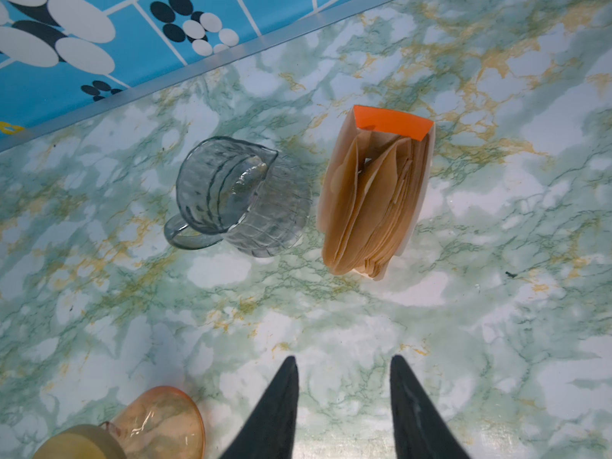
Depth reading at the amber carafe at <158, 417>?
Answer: Somewhere near 0.302 m.
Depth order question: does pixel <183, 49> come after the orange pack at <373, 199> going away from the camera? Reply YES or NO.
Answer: YES.
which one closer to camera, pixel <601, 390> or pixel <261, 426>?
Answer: Pixel <261, 426> sits closer.
